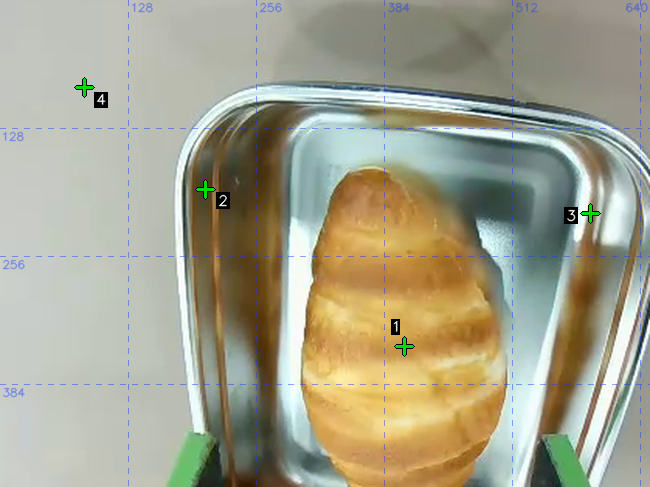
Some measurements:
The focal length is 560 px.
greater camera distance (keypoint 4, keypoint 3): keypoint 4
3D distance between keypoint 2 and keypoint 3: 12 centimeters
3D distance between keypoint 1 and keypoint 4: 16 centimeters
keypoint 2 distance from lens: 15 centimeters
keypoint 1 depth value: 16 centimeters
